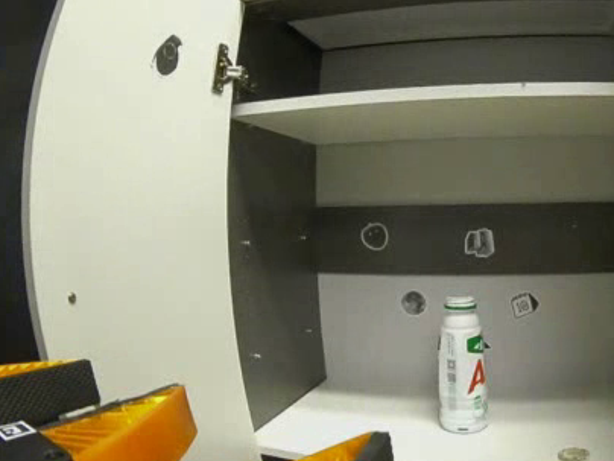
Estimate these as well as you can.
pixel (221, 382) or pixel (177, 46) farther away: Pixel (221, 382).
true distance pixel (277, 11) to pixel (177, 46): 0.177 meters.
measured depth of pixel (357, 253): 0.740 meters.
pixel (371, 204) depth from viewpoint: 0.728 meters.
